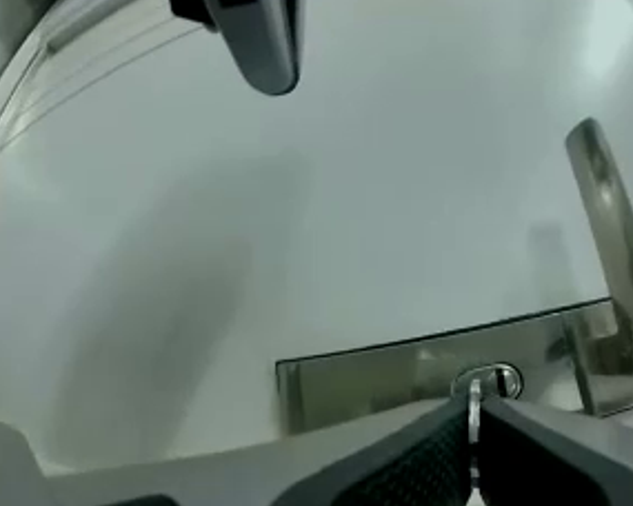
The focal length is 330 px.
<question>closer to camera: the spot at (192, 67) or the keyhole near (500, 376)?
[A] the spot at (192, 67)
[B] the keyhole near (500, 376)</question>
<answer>B</answer>
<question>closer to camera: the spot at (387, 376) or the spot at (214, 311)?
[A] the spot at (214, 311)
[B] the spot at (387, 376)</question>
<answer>B</answer>
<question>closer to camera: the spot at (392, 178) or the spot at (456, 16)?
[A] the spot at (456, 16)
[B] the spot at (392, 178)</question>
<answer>B</answer>
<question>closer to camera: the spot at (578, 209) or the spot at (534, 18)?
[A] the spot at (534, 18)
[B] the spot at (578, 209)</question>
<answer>B</answer>
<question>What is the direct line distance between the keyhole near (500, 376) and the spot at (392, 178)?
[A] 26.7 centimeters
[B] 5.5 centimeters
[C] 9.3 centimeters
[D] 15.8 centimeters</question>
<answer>D</answer>
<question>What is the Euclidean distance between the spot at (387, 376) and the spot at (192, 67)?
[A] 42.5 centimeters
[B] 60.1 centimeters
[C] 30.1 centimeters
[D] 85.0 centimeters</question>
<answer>A</answer>
